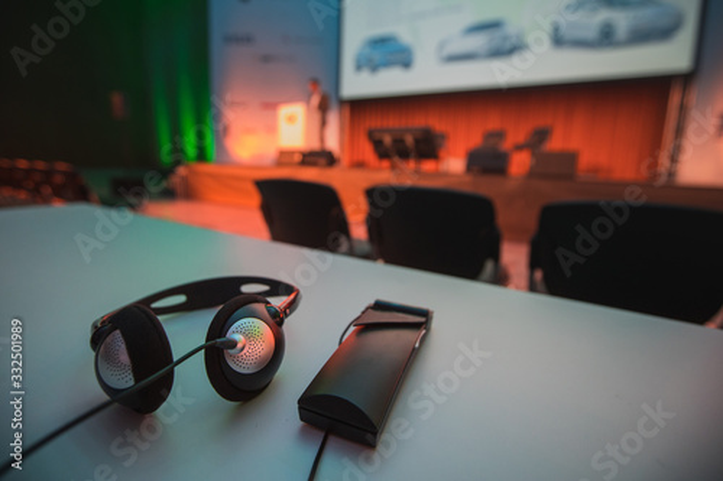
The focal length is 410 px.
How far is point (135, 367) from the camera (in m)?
0.268
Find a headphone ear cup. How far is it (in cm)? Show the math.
Pixel: (135, 357)
Opposite edges: (127, 306), (140, 412)
Apparent size = √((140 − 127)² + (412 − 306)²) = 107 px
Actual size ≈ 7.0 cm
Distance from the camera = focal length × actual size ÷ apparent size = 410 × 7.0 ÷ 107 = 26.8 cm
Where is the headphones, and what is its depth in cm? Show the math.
Pixel: (224, 367)
Opposite edges: (96, 361), (295, 308)
Apparent size = √((295 − 96)² + (361 − 308)²) = 206 px
Actual size ≈ 14.3 cm
Distance from the camera = focal length × actual size ÷ apparent size = 410 × 14.3 ÷ 206 = 28.5 cm
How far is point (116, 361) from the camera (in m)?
0.273
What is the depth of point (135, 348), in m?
0.270
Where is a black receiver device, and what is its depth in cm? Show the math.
Pixel: (366, 373)
Opposite edges: (327, 429), (409, 306)
Apparent size = √((409 − 327)² + (429 − 306)²) = 148 px
Actual size ≈ 10.4 cm
Distance from the camera = focal length × actual size ÷ apparent size = 410 × 10.4 ÷ 148 = 28.8 cm
